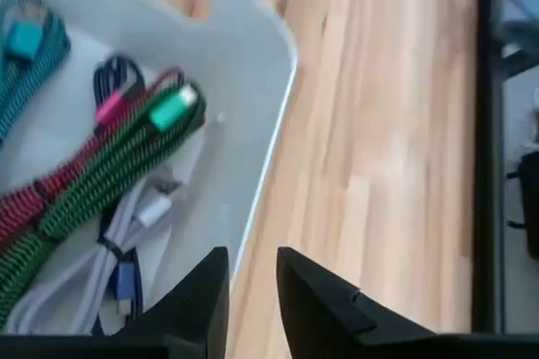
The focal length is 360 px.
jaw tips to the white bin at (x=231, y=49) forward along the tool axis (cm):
9.6
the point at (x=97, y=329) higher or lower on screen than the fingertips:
lower
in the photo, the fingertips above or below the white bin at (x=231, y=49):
below
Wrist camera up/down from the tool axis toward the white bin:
up
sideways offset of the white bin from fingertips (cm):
left 0.7
